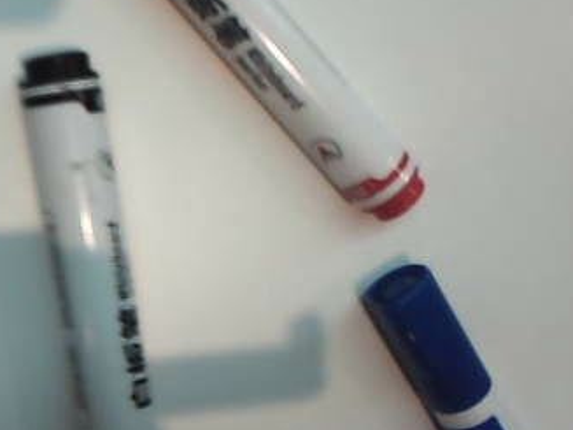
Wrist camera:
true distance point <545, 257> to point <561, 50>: 4.9 cm.
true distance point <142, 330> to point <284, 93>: 5.7 cm.
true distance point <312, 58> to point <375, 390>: 7.8 cm.
